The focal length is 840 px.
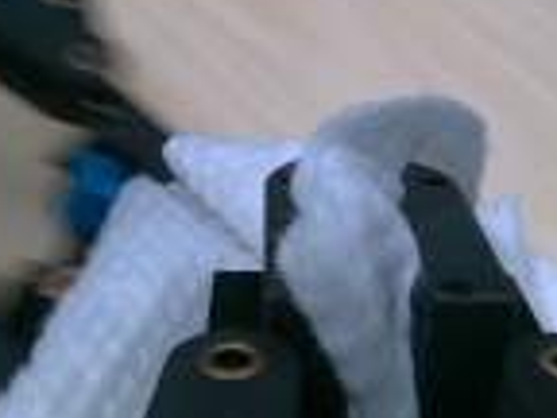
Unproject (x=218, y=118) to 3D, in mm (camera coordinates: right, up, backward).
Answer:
(-16, 24, -223)

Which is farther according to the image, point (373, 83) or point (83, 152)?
point (373, 83)

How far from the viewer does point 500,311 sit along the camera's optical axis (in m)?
0.073

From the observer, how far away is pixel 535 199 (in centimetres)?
21.0

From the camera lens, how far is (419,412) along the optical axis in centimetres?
7.6

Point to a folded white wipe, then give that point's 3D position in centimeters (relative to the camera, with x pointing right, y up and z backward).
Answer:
(377, 207), at (1.0, 0.0, -8.2)

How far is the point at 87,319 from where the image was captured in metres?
0.087

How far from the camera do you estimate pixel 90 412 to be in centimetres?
8.1

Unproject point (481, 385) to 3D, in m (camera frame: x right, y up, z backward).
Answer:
(0.018, -0.015, -0.074)

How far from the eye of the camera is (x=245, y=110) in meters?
0.226

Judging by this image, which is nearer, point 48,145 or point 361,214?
point 361,214

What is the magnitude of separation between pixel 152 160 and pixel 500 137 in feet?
0.392

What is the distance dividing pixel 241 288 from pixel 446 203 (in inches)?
0.91

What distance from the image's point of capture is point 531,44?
244 millimetres

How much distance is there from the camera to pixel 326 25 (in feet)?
0.811

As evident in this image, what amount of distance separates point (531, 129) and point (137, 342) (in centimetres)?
16.5

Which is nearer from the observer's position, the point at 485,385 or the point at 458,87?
the point at 485,385
